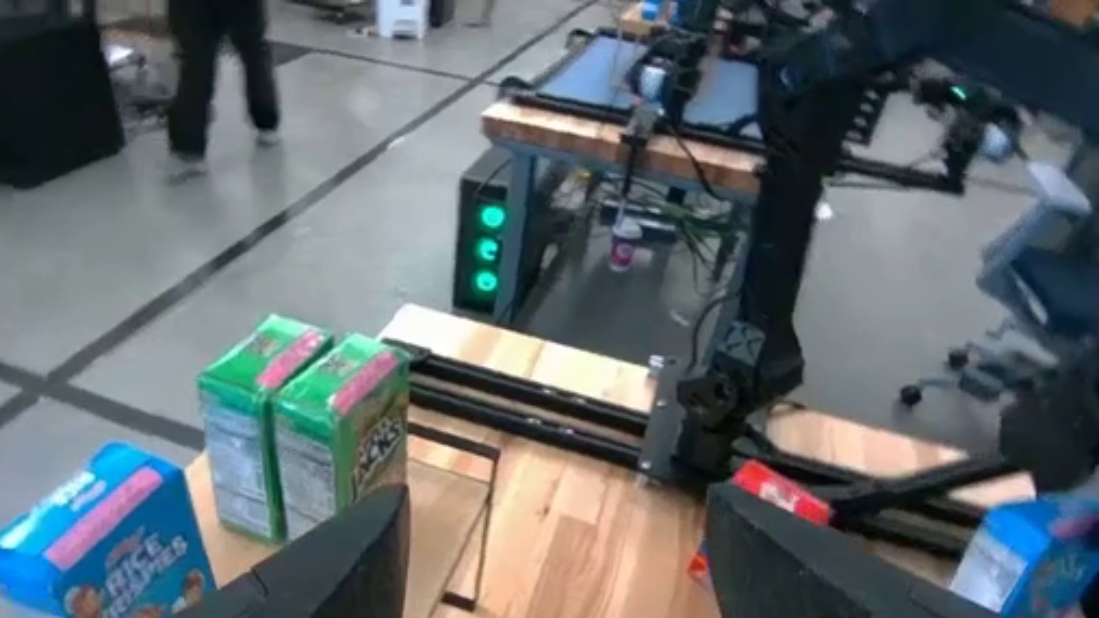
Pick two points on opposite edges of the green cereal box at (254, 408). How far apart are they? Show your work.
True size: about 13.3 cm
Opposite edges: (228, 525), (275, 316)
Apparent size = sqrt((275 - 228)^2 + (525 - 316)^2) = 214 px
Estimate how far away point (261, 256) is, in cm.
272.0
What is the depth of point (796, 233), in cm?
56.8
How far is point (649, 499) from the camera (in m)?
0.704
